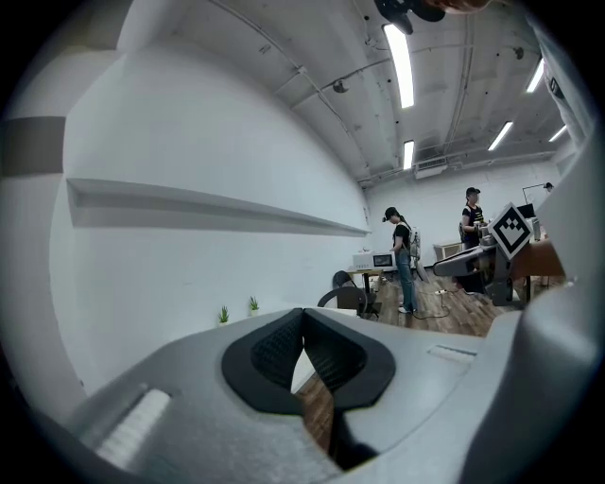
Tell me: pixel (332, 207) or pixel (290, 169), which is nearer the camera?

pixel (290, 169)

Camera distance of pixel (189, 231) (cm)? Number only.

66.3

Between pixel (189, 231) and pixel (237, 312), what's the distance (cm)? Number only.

56.3

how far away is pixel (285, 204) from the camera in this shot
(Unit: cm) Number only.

111.5

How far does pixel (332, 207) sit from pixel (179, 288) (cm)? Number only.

183.5

